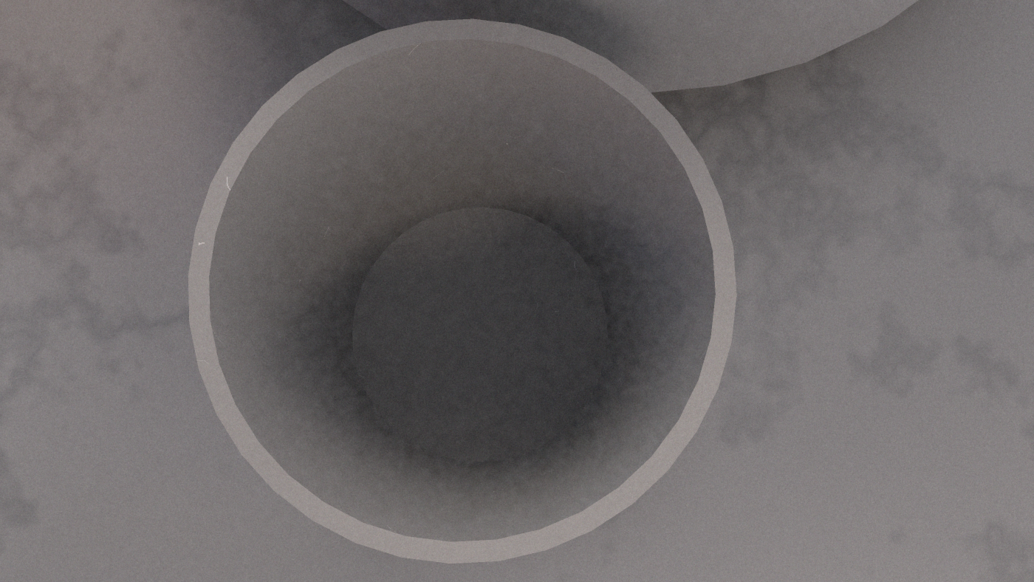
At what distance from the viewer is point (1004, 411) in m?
0.29

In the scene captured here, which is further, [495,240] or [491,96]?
[495,240]

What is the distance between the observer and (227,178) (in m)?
0.22

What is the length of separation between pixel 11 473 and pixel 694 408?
0.14m

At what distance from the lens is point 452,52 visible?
0.728ft

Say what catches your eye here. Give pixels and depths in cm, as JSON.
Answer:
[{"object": "cup", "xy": [461, 291], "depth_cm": 28.6}]

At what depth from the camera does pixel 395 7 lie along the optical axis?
27.5 centimetres

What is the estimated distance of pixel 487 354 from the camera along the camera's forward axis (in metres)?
0.28

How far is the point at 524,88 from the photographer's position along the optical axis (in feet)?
0.76

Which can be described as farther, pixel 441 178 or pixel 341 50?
pixel 441 178

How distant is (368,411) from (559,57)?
0.09 m

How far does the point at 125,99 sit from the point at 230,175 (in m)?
0.09

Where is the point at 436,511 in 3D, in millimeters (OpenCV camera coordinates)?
(-12, 34, 230)

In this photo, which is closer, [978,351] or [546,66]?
[546,66]

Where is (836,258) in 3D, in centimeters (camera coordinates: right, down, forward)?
(6.2, -0.6, 29.0)

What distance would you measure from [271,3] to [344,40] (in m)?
0.02

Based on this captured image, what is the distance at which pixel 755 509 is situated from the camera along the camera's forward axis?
285 millimetres

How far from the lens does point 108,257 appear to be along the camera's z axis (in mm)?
292
